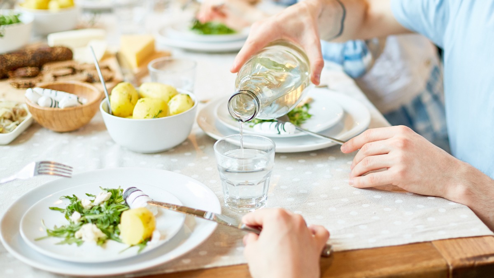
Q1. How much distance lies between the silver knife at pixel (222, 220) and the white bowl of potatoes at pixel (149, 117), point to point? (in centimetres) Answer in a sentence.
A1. From the silver knife at pixel (222, 220) to the white bowl of potatoes at pixel (149, 117) it is 24.3 centimetres.

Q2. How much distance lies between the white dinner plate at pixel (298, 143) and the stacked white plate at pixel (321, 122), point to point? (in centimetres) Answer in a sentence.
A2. From the white dinner plate at pixel (298, 143) to the stacked white plate at pixel (321, 122) it is 6.9 centimetres.

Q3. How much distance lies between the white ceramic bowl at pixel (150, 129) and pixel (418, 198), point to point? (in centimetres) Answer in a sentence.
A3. From the white ceramic bowl at pixel (150, 129) to pixel (418, 198) it is 38.9 centimetres.

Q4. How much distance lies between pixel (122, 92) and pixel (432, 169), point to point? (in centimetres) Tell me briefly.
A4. From pixel (122, 92) to pixel (432, 169) it is 46.3 centimetres.

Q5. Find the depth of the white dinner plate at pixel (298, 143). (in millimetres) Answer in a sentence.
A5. The white dinner plate at pixel (298, 143) sits 1020 millimetres from the camera.

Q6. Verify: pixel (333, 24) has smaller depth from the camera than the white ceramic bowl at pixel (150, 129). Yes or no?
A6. no

